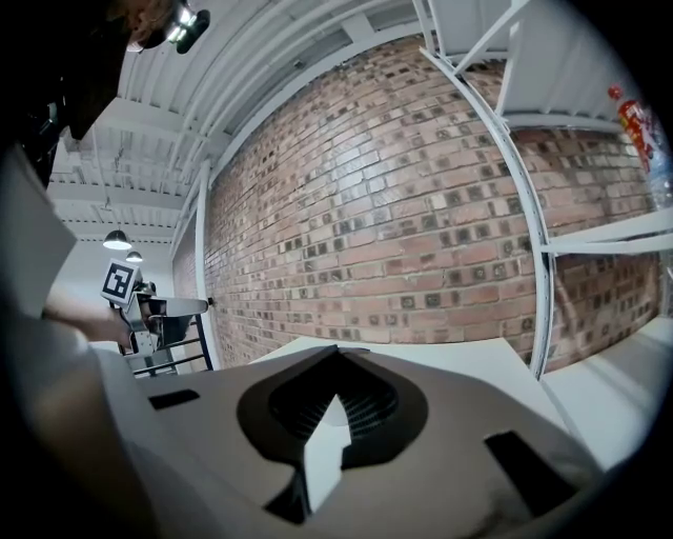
Depth estimate for the spot at <411, 238>, please. Tell me briefly. Answer: It's 48.6cm away.
Work out how far the spot at <264, 330> is from the camera's viewpoint. Tell me briefly. Answer: Its depth is about 91.5cm.
Distance, the spot at <264, 330> to the spot at <430, 140>? Tell me briefly. Answer: Close to 126.0cm.
